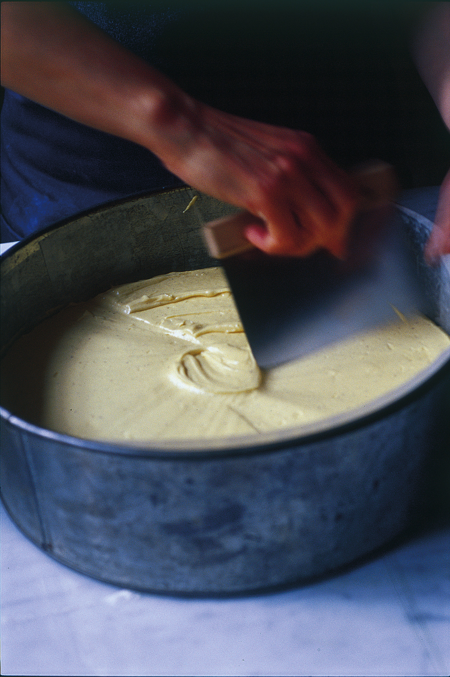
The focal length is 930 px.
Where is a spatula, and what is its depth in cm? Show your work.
Pixel: (321, 279)
Edges: (238, 309), (409, 244)
Span in pixels = sqrt((409 - 238)^2 + (309 - 244)^2) = 183 px
True span ≈ 13.8 cm
Depth = focal length * true span / span in pixels = 930 * 13.8 / 183 = 70.1 cm
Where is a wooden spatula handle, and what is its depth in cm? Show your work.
Pixel: (234, 224)
Edges: (206, 242), (395, 177)
Span in pixels = sqrt((395 - 206)^2 + (242 - 177)^2) = 200 px
True span ≈ 14.2 cm
Depth = focal length * true span / span in pixels = 930 * 14.2 / 200 = 66.0 cm
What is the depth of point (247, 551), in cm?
55.1
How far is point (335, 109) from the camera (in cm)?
86.3
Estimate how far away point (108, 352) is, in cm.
73.0
